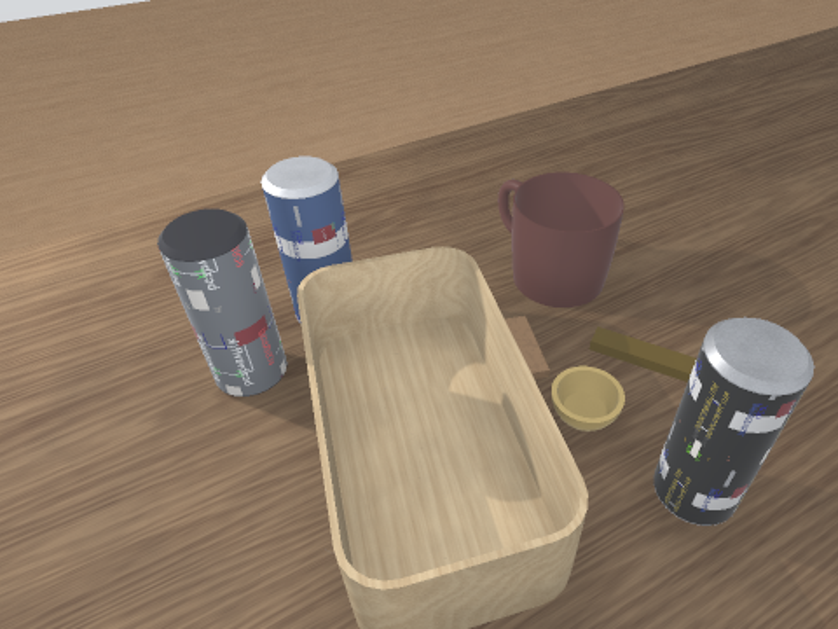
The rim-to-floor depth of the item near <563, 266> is 7.6 cm.
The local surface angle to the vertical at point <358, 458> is 90 degrees.
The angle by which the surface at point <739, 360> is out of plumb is 89 degrees.
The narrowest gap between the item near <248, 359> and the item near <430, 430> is 2.1 cm.
